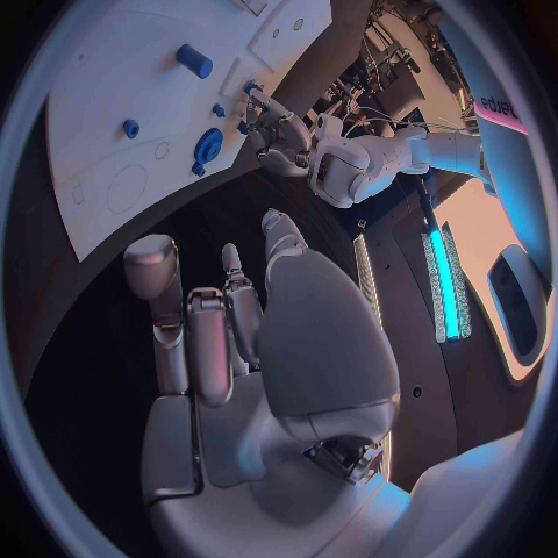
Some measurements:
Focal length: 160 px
Compute the depth of pixel [200, 184] in camera coordinates. Answer in feet.
Approximately 1.1 feet.

Which one is deeper in the image, pixel [187, 166] or pixel [390, 315]?
Pixel [390, 315] is further.

Pick the nearer of pixel [403, 245] and pixel [364, 249].
Pixel [403, 245] is nearer.

Is pixel [398, 348] or is pixel [388, 210] the farther one from the camera?
Pixel [388, 210] is farther.

